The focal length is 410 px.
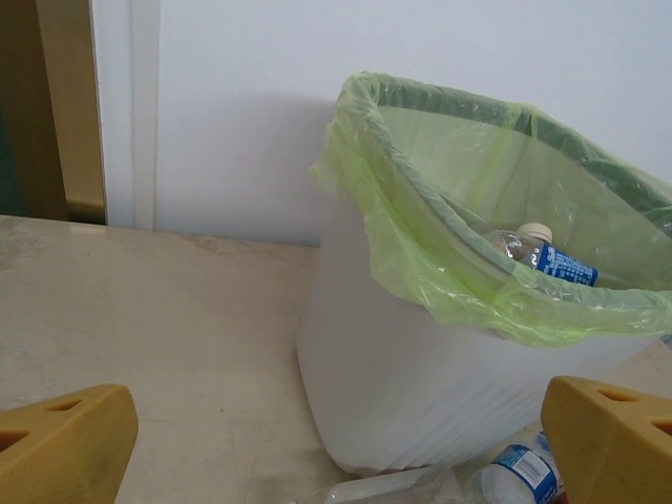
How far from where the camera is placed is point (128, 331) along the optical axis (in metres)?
0.44

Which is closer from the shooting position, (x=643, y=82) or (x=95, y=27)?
(x=95, y=27)

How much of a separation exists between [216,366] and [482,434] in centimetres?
27.0

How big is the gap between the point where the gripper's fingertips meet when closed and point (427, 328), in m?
0.15

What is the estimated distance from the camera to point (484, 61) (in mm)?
497

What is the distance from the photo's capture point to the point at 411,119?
0.36 meters

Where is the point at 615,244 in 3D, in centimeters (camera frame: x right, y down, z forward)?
(24.0, -0.4, 34.2)

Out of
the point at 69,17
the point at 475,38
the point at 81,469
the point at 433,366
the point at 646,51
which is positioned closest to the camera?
the point at 81,469

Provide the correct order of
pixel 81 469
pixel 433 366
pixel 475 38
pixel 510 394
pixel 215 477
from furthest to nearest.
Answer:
pixel 475 38 > pixel 215 477 > pixel 510 394 > pixel 433 366 > pixel 81 469

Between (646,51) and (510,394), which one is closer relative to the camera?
(510,394)

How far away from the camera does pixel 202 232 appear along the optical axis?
24.05 inches

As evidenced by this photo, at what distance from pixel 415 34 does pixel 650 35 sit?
0.30 metres

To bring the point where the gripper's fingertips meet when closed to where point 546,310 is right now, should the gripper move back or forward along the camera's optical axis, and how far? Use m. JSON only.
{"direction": "forward", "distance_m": 0.089}

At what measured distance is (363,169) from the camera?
0.25 meters

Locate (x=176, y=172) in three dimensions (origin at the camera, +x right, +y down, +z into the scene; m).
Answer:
(-0.205, -0.102, 0.541)

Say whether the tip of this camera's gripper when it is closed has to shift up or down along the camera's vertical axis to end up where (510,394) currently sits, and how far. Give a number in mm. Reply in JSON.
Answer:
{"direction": "down", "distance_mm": 64}

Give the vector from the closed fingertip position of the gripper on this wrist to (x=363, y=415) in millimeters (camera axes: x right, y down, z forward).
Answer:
(24, 95, 224)

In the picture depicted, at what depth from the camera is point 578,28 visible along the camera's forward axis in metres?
0.48

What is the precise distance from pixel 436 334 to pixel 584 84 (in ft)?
1.61

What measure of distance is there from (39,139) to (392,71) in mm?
427

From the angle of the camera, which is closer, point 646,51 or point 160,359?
point 160,359

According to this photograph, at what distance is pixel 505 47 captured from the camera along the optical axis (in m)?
0.49

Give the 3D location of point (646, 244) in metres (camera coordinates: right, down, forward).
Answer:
(0.250, -0.004, 0.321)

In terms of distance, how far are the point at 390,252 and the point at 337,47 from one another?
0.35 m

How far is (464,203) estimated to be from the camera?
450 mm

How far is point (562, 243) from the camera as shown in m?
0.38
